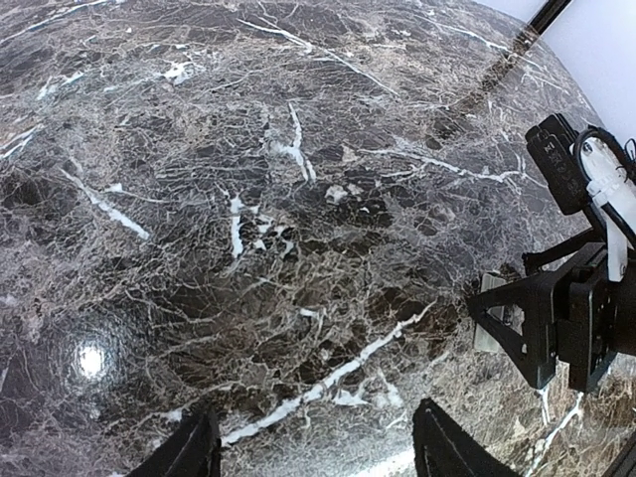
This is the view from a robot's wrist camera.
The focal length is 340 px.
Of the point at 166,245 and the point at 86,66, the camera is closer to the point at 166,245.
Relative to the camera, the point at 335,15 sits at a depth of 31.6 cm.
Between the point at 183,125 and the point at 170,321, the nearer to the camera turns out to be the point at 170,321.
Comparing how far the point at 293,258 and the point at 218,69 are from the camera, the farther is the point at 218,69.
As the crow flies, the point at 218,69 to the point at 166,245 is 15.4 cm.
